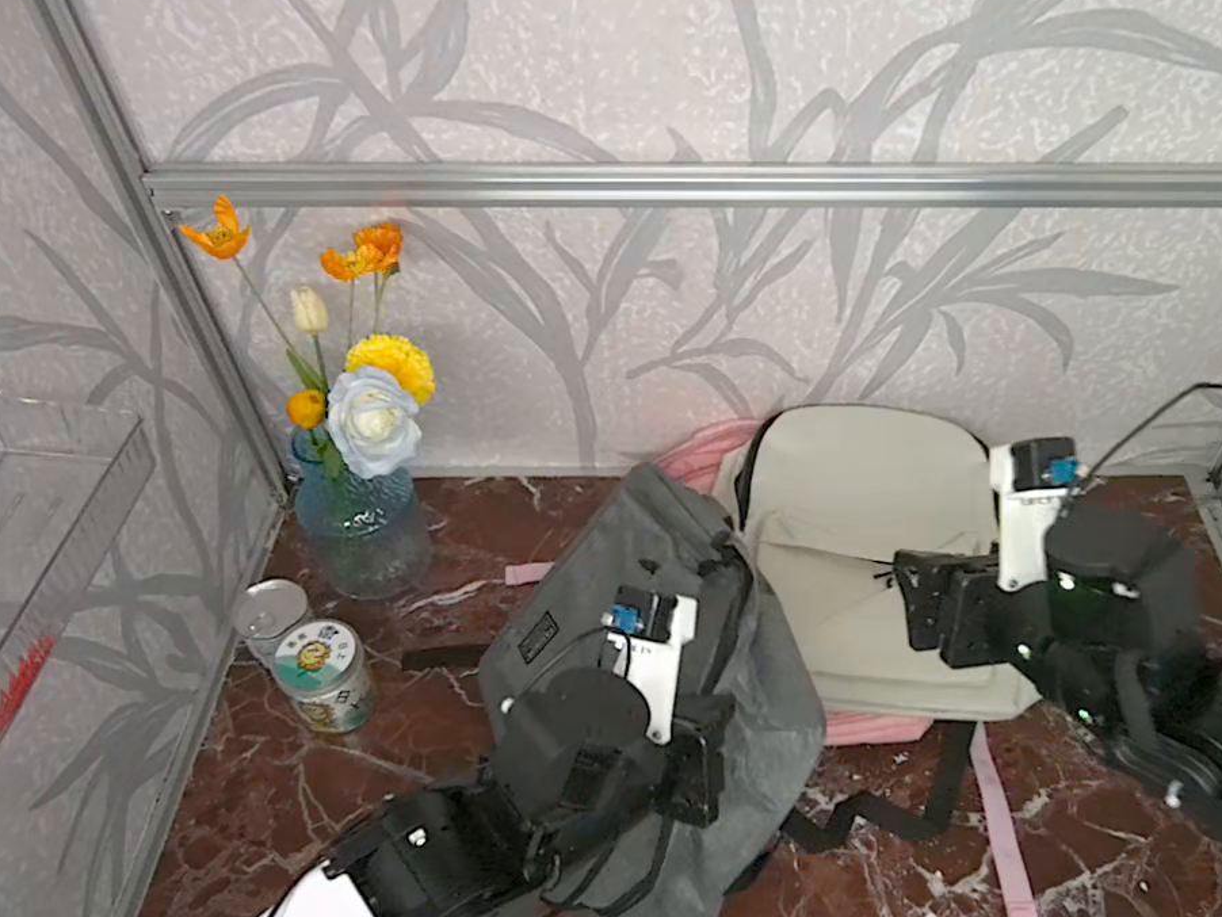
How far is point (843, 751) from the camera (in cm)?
99.2
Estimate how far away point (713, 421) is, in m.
1.22
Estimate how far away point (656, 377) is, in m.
1.17
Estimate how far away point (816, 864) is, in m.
0.92
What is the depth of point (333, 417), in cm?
79.6
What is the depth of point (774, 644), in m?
0.78
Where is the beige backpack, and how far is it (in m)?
(835, 509), 1.096 m
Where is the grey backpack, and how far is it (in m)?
(682, 882), 0.721 m
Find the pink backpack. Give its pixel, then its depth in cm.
(705, 455), 118.6 cm
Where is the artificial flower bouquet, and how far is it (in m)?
(366, 408), 0.817 m
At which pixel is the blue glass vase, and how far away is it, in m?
(366, 537), 1.043 m
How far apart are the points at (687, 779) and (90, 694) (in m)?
0.64
